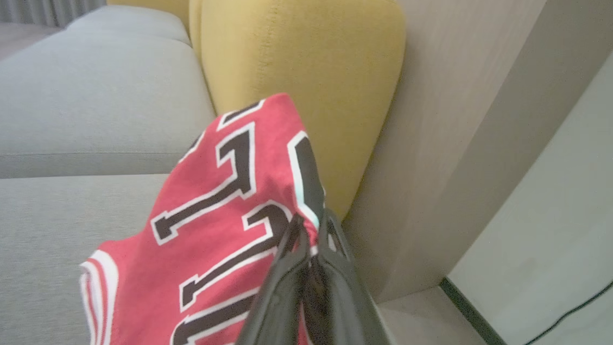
The pale wall panel near (452, 114) — depth? Give it in centimetres. Just the number. -> 45.6
Pixel (53, 27) or pixel (92, 165): which one is nearer the camera? -> pixel (92, 165)
Please report the distance between the lens and the yellow cushion near (299, 49). Give it in centimetres. Just the number. -> 44.7
